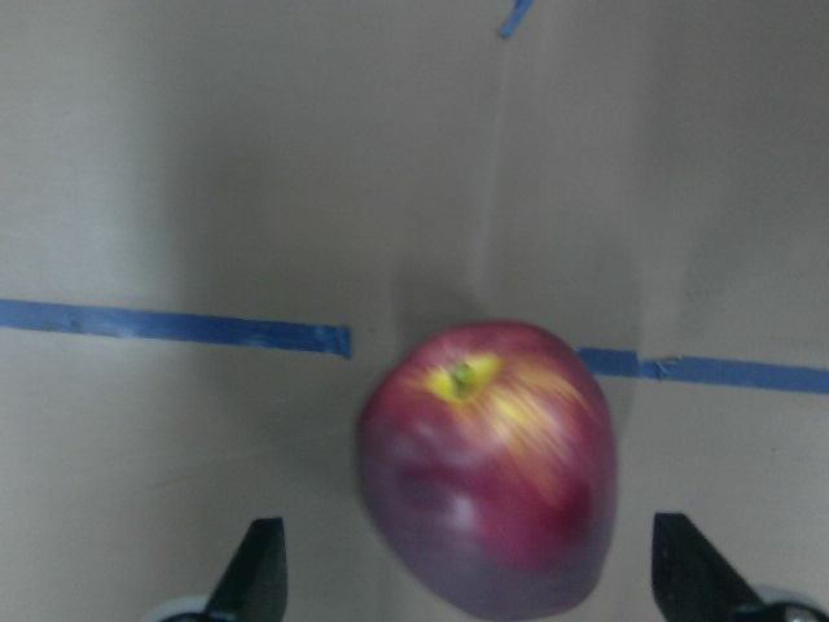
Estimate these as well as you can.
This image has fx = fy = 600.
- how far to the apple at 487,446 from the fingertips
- roughly 1.0 in
